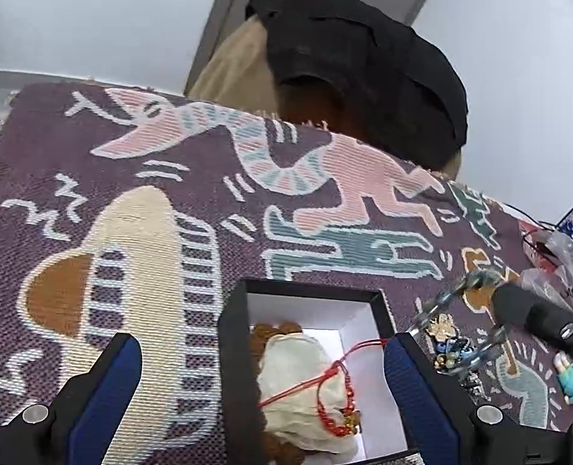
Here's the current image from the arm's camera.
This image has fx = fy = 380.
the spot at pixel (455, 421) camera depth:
75 mm
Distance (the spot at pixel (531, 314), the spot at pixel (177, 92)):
1754 mm
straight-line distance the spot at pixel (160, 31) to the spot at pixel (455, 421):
1677 mm
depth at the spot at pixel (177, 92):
1624 mm
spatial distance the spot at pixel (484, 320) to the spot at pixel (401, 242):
140 mm
